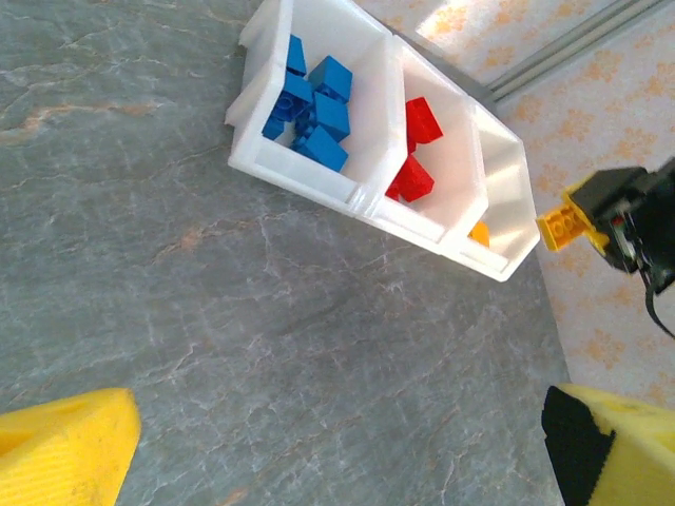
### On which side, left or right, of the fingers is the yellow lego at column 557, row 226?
The yellow lego at column 557, row 226? right.

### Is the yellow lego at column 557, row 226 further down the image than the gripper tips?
No.

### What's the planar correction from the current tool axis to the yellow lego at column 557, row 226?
Go 20.3 cm to the right and 7.1 cm down.

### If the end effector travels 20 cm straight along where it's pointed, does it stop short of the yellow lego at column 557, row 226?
yes

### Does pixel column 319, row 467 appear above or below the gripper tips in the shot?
In the shot, pixel column 319, row 467 is below the gripper tips.

